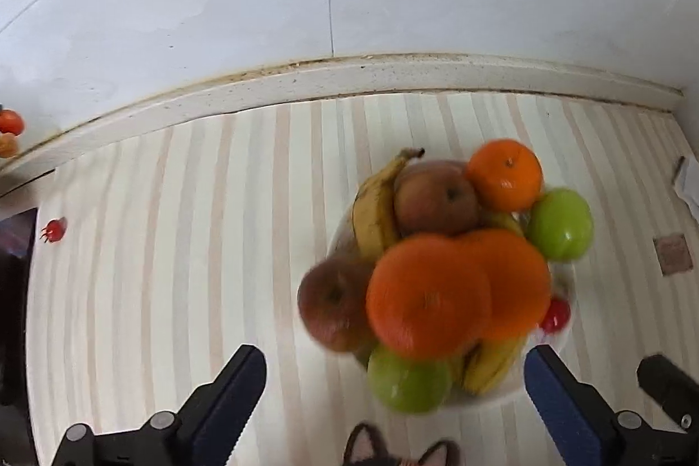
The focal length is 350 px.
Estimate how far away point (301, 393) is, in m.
0.256
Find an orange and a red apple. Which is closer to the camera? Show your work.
Orange: pixel (428, 299), depth ≈ 15.7 cm
Red apple: pixel (335, 305), depth ≈ 19.4 cm
Depths: 15.7 < 19.4
Closer: orange
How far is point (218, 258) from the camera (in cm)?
28.6
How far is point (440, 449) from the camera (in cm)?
24.8
